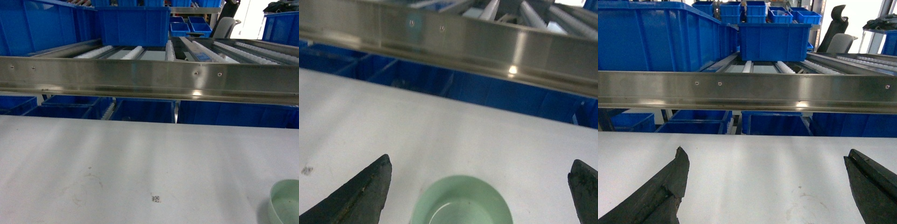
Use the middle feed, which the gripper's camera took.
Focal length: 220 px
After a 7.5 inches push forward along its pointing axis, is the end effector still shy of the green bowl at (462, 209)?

no

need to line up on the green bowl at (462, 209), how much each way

To face the green bowl at (462, 209) head-on, the hand should translate 0.4 inches to the left and 7.8 inches down.

